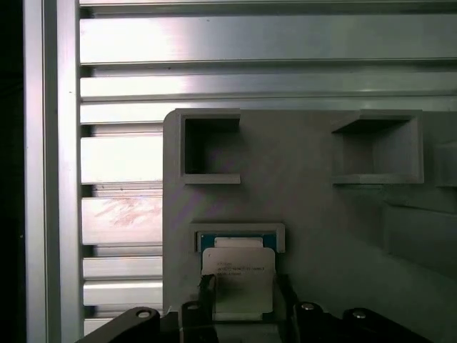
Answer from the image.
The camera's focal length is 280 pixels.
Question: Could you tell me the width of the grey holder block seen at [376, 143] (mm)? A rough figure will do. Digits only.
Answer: 50

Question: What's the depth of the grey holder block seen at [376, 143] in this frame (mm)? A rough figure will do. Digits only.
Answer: 174

